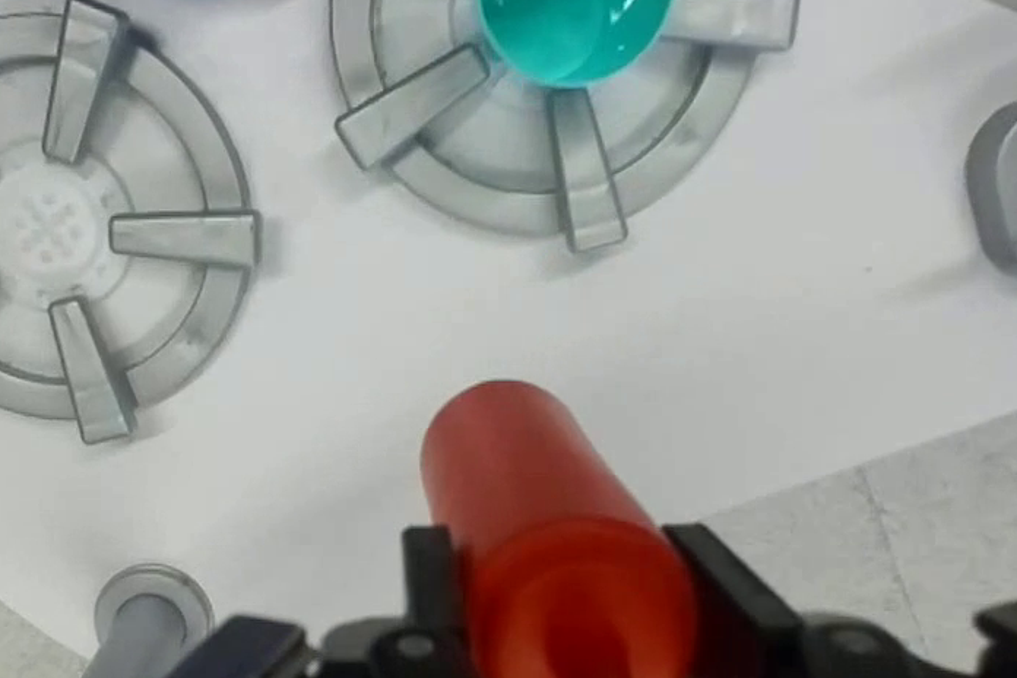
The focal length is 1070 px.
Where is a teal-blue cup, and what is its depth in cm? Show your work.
Position in the image: (573, 13)
Edge pixels: (482, 24), (664, 24)
Apparent size = 664 - 482 = 182 px
Actual size ≈ 4.4 cm
Depth = focal length * actual size / apparent size = 1070 * 4.4 / 182 = 25.9 cm
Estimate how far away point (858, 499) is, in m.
0.775
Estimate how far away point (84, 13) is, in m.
0.315
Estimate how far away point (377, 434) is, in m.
0.374
